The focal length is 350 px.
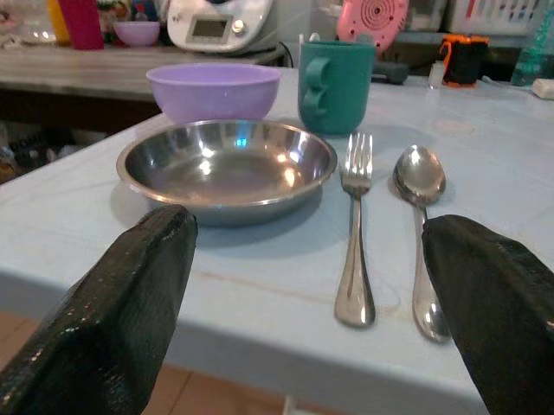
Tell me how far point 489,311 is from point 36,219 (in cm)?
25.9

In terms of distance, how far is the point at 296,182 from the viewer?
10.59 inches

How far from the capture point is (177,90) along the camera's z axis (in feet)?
1.064

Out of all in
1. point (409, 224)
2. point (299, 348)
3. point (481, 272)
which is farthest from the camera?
point (409, 224)

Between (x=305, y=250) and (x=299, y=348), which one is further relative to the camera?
(x=305, y=250)

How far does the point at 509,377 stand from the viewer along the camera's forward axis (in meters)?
0.066

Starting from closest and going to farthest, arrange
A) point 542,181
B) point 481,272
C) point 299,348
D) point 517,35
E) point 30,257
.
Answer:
1. point 481,272
2. point 299,348
3. point 30,257
4. point 542,181
5. point 517,35

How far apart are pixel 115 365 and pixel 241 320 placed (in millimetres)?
106

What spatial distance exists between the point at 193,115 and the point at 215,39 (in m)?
0.636

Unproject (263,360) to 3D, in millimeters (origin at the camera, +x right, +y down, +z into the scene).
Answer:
(-6, 74, 162)

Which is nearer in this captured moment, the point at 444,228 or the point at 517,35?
the point at 444,228

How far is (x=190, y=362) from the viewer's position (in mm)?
178

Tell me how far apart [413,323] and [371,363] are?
0.029 m

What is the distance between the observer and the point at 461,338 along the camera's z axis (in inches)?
3.24

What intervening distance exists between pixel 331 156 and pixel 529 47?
61.6 cm

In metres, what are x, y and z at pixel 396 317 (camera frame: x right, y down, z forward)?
(0.056, 0.054, 0.162)

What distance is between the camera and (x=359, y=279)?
0.184 m

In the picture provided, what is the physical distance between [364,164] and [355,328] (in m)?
0.162

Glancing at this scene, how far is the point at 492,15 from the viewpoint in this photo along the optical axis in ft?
2.220

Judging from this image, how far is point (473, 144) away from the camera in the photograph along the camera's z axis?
1.244 feet

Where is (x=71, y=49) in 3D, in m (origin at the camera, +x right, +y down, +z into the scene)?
(-0.569, -0.421, 0.974)

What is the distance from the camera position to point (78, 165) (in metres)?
0.309

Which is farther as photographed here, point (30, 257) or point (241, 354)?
point (30, 257)
